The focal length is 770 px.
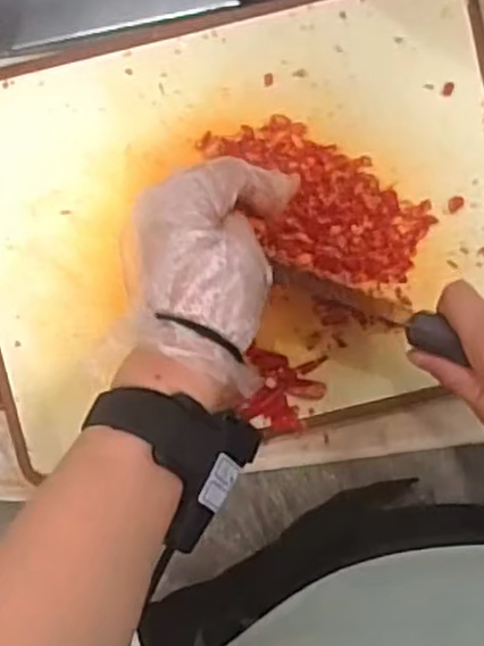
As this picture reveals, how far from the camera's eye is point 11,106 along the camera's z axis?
47.2cm

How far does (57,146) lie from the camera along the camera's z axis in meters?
0.474

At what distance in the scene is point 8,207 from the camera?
18.79 inches

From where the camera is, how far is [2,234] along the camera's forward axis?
47.9cm

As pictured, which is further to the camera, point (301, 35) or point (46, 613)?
point (301, 35)

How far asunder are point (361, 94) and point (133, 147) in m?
0.144

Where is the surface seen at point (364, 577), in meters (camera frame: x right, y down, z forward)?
(0.055, 0.115, 0.346)

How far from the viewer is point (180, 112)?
1.556ft

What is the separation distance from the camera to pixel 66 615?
0.938 feet

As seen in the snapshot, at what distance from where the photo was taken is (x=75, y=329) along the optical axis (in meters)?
0.475

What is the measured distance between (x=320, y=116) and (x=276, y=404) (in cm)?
18.0

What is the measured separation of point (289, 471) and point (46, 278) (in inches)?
7.89

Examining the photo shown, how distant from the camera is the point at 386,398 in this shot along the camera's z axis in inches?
19.03

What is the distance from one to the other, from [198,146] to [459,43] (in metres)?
0.172

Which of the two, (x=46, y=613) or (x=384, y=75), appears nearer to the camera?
(x=46, y=613)

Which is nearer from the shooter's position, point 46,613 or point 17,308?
point 46,613

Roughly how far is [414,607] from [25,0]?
423 mm

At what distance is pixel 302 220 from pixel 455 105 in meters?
0.119

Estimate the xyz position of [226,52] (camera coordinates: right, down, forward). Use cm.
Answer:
(-1.0, -16.6, 47.5)

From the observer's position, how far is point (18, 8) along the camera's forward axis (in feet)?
1.603

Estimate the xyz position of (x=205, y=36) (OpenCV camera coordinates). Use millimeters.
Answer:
(-23, -175, 473)
